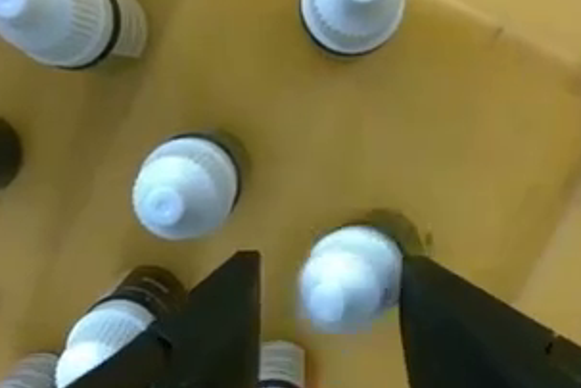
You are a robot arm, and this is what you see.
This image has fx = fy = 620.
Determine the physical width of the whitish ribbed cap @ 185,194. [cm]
approx. 1.7cm
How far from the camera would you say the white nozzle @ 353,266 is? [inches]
approx. 3.9in
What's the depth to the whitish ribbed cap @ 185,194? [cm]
approx. 10.2cm
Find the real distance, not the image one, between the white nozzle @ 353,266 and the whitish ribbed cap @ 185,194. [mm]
approx. 30mm
